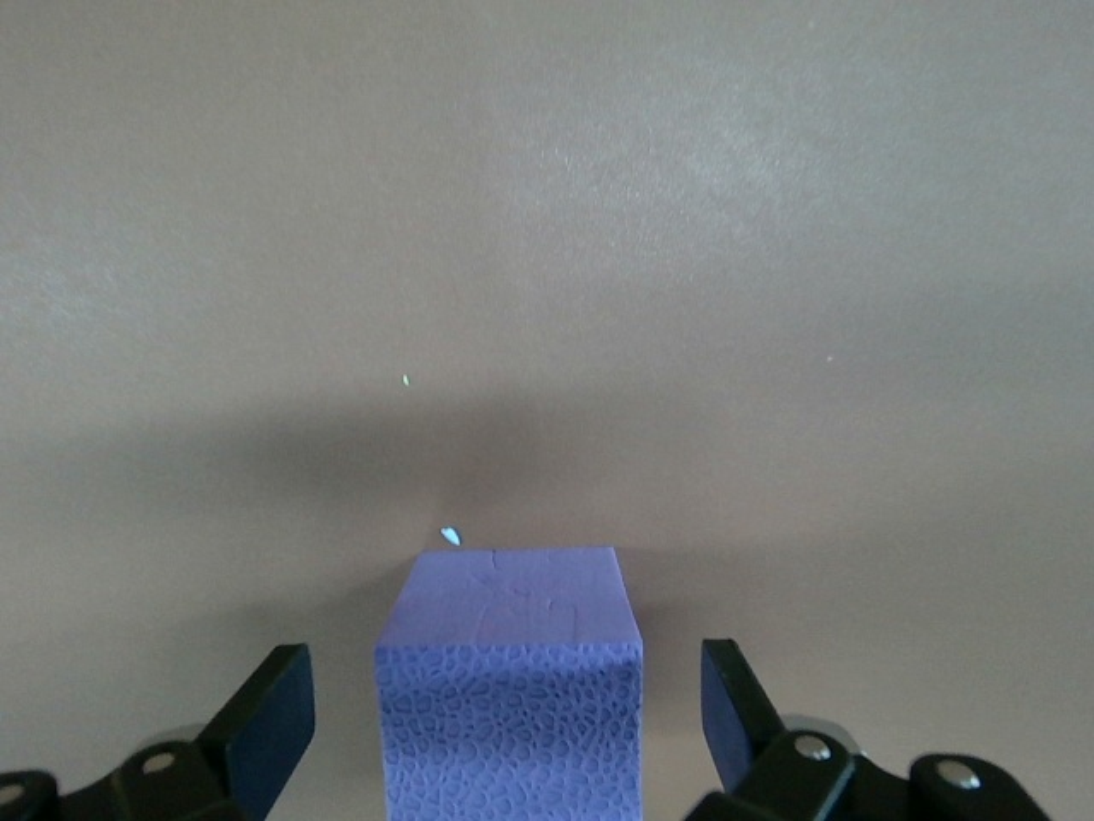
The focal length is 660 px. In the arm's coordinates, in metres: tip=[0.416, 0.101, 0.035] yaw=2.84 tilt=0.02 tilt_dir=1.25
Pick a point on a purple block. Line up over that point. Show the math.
Purple block: at (510, 649)
Going straight down, the gripper lands at: (507, 654)
Gap right in the image ≈ 0.002 m
Gap up in the image ≈ 0.011 m
Image right, in the arm's axes = (cos(yaw), sin(yaw)) = (cos(2.84), sin(2.84)) = (-0.955, 0.297)
Image up, in the arm's axes = (-sin(yaw), cos(yaw)) = (-0.297, -0.955)
Move = gap right · image right + gap up · image up = 0.002 · (-0.955, 0.297) + 0.011 · (-0.297, -0.955) = (-0.005, -0.010) m
Goal = tip + move = (0.416, 0.101) + (-0.005, -0.010) = (0.411, 0.091) m
Length of the move = √((-0.005)² + (-0.010)²) = 0.011 m
Lined up already (within 0.02 m)? 0.011 < 0.02, so yes
